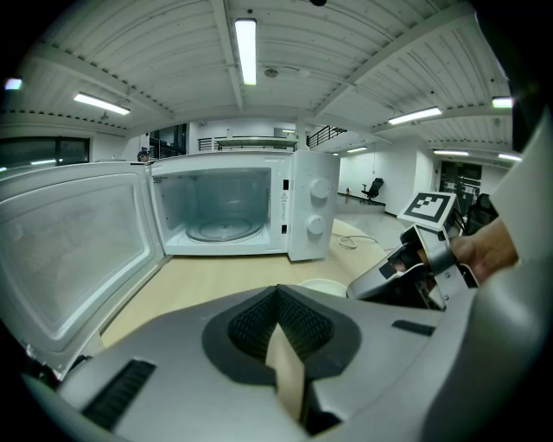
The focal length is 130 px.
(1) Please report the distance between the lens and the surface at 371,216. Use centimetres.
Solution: Approximately 367.2 cm.
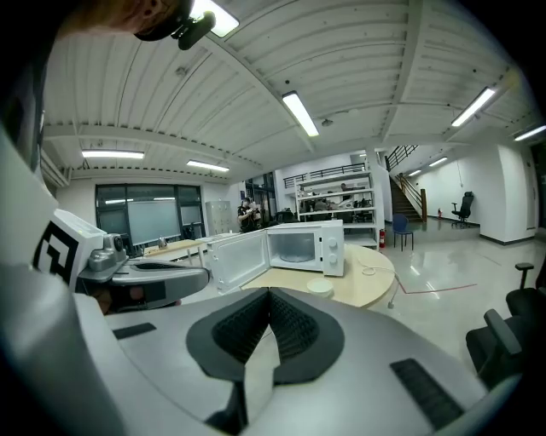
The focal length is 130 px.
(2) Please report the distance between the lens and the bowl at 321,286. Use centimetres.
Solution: Approximately 45.5 cm.
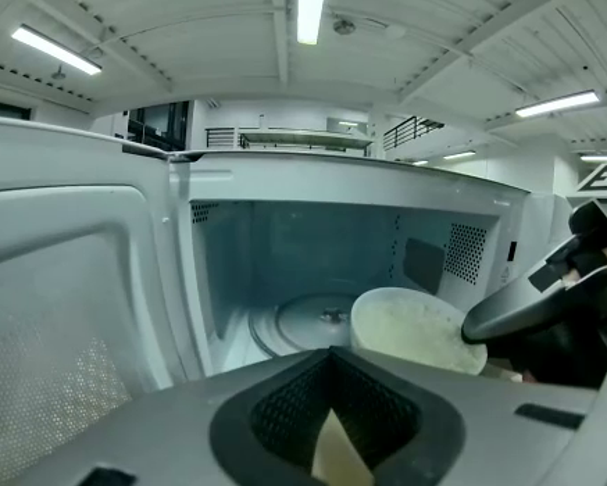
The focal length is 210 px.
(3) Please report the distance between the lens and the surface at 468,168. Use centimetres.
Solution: Approximately 439.7 cm.
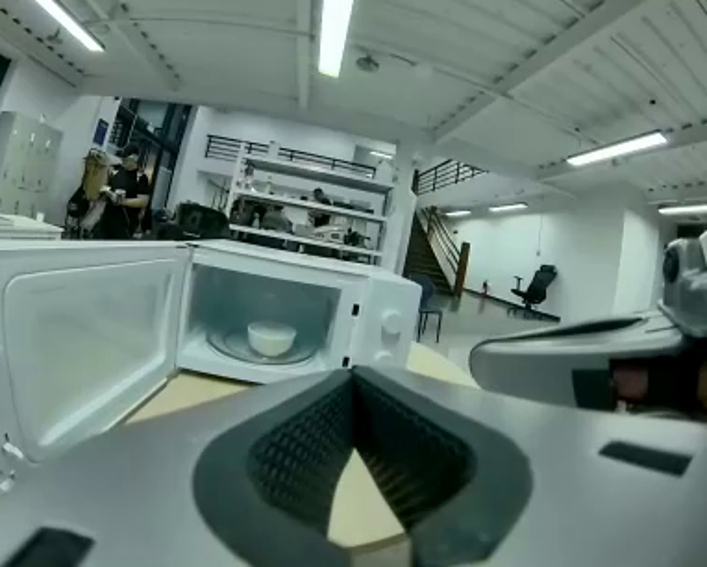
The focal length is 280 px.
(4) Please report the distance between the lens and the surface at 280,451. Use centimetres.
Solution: Approximately 7.1 cm.
